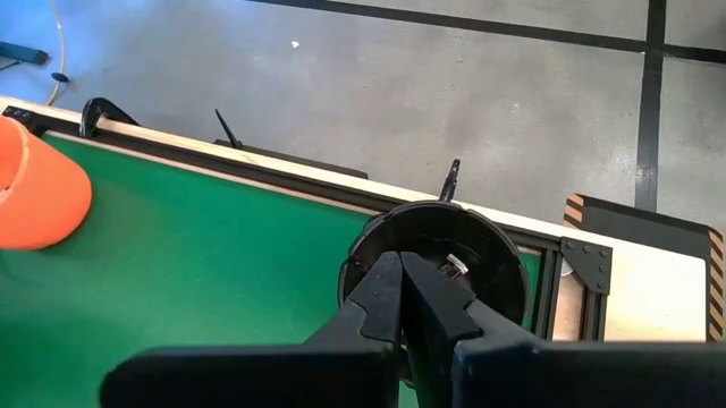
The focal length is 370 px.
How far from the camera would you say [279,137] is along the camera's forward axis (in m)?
1.625

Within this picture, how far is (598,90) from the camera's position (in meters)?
1.543

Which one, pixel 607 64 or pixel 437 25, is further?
pixel 437 25

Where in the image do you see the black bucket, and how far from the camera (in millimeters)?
(441, 255), 468 millimeters

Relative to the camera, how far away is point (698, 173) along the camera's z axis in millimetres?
1357

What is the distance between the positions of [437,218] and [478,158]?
3.808 ft

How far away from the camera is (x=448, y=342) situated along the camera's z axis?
62 millimetres

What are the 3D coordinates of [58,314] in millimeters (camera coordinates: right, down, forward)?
(-441, 156, 514)

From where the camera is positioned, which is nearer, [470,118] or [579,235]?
[579,235]

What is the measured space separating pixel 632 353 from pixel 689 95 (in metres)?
1.986

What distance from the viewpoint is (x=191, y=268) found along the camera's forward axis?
1.704 feet

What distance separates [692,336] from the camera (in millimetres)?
415

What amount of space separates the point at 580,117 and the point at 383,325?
172.4 cm

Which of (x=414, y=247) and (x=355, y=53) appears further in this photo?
(x=355, y=53)

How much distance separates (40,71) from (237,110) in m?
1.230

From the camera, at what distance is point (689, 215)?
4.287ft

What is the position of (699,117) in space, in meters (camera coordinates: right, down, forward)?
(1.308, -0.346, 1.441)

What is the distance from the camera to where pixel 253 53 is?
1849mm
